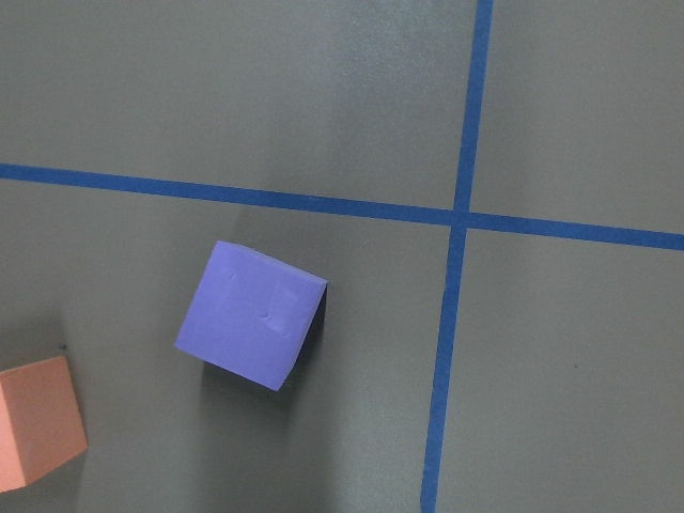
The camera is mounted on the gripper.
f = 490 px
Input: Which is the far one, point (337,456) or the purple block at (251,313)?
Output: Point (337,456).
Input: camera to the orange block at (39,421) distance pls
[millimetres]
Output: About 286 millimetres.
Input: Depth of point (651,401) from the viewer (millimetres)?
Output: About 307 millimetres.
Input: How much deeper does point (148,460) sit in the image than point (261,297) (millimetres)?
Output: About 64 millimetres.
Input: I'm wondering how far the orange block at (39,421) is from the purple block at (251,313). [millimetres]
Output: About 147 millimetres.
Input: Estimate the camera's range to point (328,312). [millimetres]
Output: About 317 millimetres.
Input: What is the distance between point (337,456) and point (651,401), measured point to point (millimetres)?
Output: About 201 millimetres.
